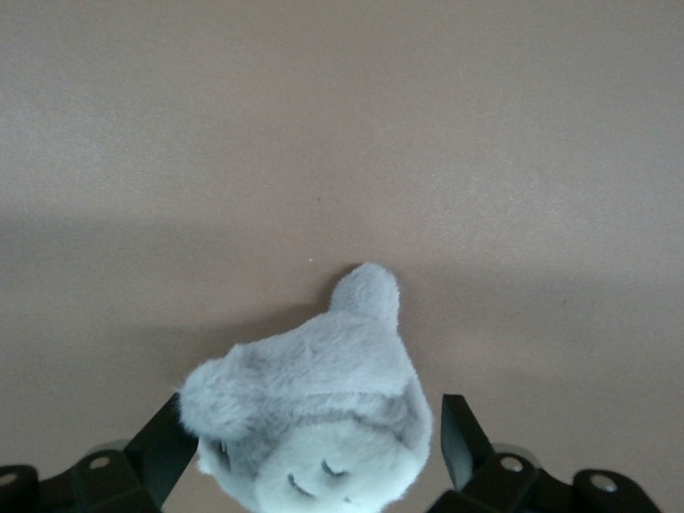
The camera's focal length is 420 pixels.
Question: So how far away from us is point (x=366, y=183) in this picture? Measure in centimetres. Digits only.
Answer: 19.2

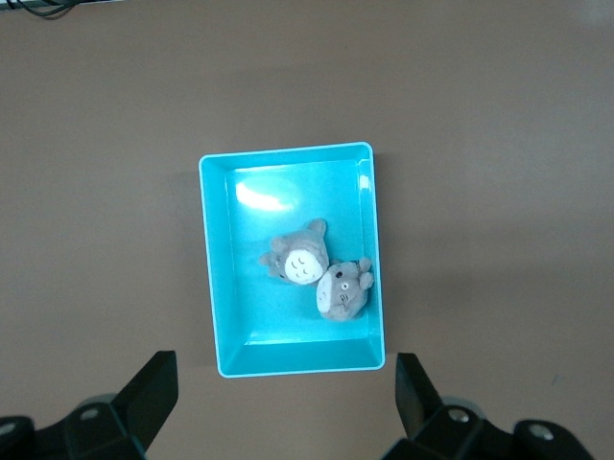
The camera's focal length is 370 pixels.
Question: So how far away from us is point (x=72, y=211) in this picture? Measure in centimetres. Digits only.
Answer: 62.7

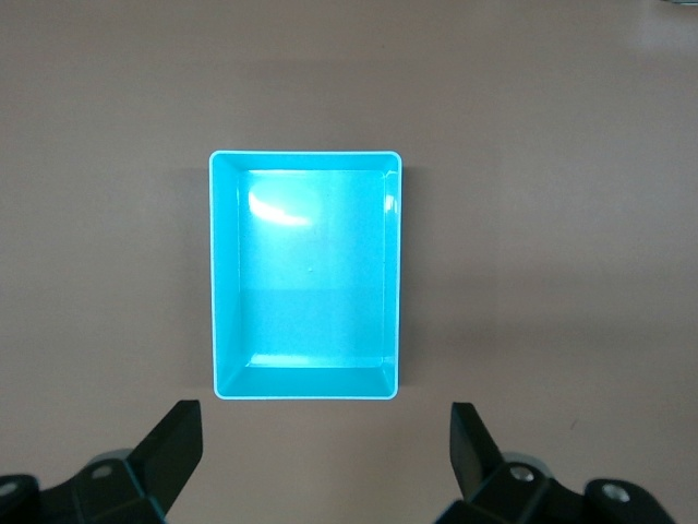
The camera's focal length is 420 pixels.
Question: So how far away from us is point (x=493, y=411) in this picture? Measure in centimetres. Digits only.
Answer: 66.7

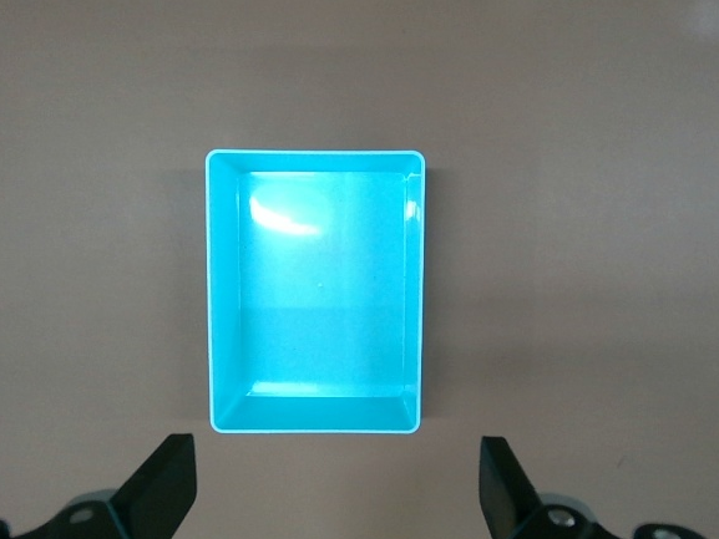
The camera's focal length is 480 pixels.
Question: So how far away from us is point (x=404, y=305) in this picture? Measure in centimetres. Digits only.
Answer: 64.5

